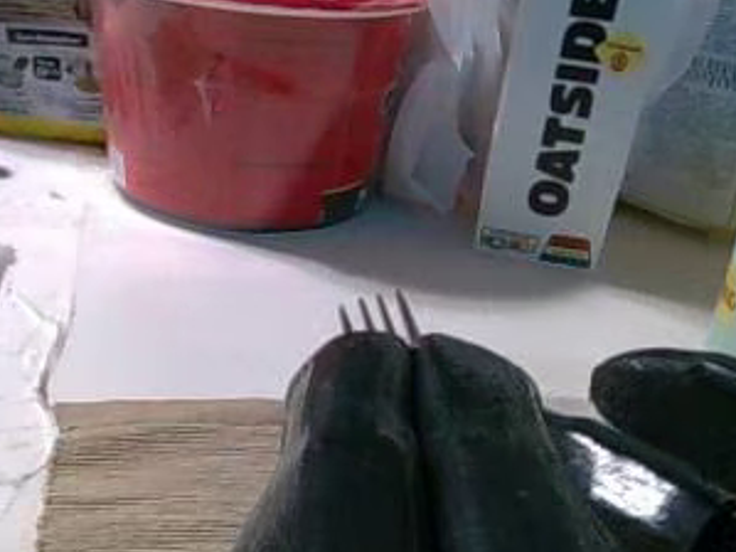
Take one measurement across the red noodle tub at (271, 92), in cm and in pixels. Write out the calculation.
Physical span ≈ 10.4 cm
Edge pixels: (101, 82), (386, 100)
Span in pixels = √((386 - 101)² + (100 - 82)²) = 286 px
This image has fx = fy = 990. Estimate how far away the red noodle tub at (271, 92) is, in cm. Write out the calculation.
Distance from the camera = focal length · physical span / span in pixels = 990 · 10.4 / 286 = 36.0 cm
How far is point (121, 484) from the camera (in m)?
0.230
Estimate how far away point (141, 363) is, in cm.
28.1
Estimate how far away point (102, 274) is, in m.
0.330
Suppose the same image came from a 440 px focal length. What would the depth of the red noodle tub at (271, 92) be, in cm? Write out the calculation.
Distance from the camera = focal length · physical span / span in pixels = 440 · 10.4 / 286 = 16.0 cm
